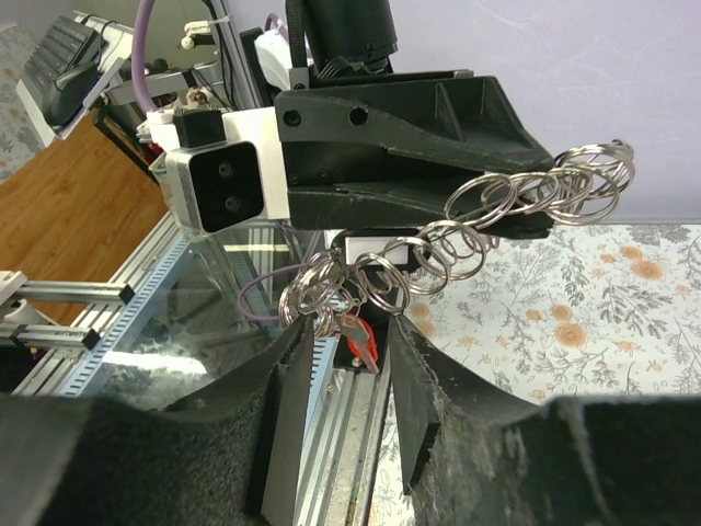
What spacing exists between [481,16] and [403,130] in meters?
0.575

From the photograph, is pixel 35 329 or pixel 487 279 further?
pixel 35 329

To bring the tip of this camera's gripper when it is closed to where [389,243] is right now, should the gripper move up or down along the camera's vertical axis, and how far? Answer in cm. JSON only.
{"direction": "up", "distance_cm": 3.0}

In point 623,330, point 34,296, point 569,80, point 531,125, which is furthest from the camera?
point 34,296

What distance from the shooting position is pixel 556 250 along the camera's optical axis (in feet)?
2.300

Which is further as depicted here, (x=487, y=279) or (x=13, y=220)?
(x=13, y=220)

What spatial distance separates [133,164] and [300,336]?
254.4 centimetres

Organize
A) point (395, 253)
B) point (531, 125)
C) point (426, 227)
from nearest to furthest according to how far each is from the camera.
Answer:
point (426, 227) < point (395, 253) < point (531, 125)

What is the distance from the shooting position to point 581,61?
2.074 ft

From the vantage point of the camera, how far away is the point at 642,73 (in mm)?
625

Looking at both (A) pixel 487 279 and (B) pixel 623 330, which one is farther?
(A) pixel 487 279

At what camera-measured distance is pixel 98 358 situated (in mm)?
699

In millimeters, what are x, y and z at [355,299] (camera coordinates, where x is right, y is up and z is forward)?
(1, -16, 224)

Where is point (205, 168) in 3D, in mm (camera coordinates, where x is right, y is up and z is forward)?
(-71, 47, 203)

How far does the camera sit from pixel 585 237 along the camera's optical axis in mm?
714

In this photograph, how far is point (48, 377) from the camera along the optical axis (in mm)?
689

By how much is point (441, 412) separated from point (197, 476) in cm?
3.7

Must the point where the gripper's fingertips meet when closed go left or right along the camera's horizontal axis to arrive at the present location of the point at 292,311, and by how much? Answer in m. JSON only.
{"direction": "left", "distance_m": 0.029}

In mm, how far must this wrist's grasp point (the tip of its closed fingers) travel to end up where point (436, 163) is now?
78

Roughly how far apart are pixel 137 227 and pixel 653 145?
7.485 ft

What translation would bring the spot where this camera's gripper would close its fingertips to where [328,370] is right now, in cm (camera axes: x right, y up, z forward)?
(-3.6, -12.7, 45.6)

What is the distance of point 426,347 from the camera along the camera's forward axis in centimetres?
11.0

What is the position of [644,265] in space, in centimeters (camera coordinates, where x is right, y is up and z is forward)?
(44.2, 0.3, 64.6)

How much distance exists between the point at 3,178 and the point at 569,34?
6.838 ft

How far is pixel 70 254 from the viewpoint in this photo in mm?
1885

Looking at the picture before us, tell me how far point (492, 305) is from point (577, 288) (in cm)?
13.0

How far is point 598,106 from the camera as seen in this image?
26.33 inches
